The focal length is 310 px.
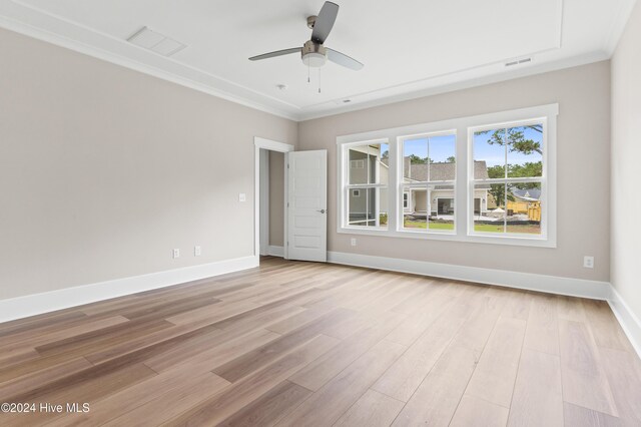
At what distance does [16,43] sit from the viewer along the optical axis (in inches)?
118

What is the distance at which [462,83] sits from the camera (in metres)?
4.47

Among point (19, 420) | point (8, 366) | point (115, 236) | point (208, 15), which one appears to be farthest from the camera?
point (115, 236)

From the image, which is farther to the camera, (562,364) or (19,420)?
(562,364)

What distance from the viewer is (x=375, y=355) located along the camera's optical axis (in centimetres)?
227

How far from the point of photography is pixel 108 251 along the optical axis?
11.9ft

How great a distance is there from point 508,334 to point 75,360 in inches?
131

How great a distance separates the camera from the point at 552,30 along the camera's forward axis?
3133mm

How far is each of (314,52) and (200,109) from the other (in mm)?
2411

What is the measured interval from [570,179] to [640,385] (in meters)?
2.60

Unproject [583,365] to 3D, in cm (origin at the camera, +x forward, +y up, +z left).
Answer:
(214, -103, -179)

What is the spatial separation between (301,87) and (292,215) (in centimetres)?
240

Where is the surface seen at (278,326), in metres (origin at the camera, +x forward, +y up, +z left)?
(2.79, -1.00, 0.37)

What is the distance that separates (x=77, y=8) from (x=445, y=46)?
11.8 ft

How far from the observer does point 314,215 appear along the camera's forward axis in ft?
19.5

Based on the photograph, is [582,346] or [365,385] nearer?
[365,385]

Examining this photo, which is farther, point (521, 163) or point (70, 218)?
point (521, 163)

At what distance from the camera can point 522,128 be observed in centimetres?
417

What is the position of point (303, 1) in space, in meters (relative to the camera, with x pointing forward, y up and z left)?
(2.68, 1.81, 0.14)

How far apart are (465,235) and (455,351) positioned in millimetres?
2540

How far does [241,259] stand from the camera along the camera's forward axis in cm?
521

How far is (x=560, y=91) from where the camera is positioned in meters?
3.83

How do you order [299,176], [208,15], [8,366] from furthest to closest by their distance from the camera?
[299,176] → [208,15] → [8,366]
